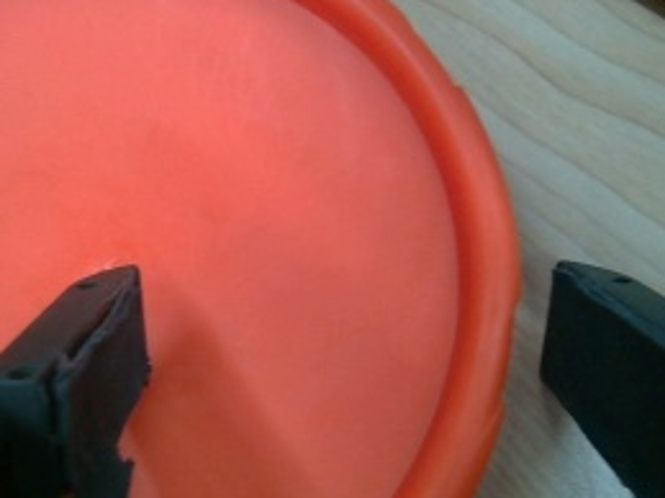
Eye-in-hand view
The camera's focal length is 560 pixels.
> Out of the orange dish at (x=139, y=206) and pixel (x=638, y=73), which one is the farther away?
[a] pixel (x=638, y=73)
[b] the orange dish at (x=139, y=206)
a
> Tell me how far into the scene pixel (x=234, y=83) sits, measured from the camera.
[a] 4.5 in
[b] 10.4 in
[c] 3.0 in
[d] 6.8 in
a
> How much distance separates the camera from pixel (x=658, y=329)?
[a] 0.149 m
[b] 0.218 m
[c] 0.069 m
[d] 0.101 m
c
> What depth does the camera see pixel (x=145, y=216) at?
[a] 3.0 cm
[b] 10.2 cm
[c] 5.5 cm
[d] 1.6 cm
b
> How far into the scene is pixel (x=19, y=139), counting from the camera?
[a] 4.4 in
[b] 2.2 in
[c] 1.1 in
a
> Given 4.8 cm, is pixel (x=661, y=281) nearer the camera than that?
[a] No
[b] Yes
a
